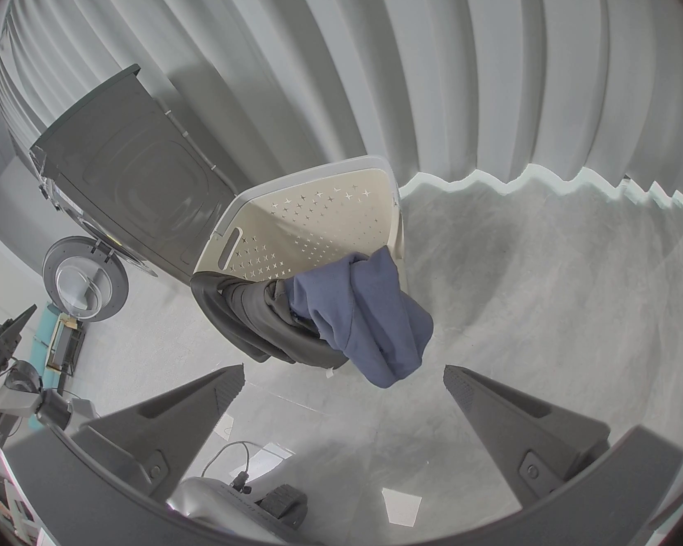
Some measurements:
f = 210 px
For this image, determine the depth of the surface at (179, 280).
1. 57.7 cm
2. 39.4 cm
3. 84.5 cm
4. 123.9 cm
1
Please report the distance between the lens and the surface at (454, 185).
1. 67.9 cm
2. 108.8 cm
1
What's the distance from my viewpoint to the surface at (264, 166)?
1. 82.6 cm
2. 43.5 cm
1
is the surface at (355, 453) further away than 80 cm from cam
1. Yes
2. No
2
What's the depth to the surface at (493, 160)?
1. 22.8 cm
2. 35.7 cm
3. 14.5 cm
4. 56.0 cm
4
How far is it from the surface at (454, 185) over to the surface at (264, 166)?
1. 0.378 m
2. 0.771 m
2
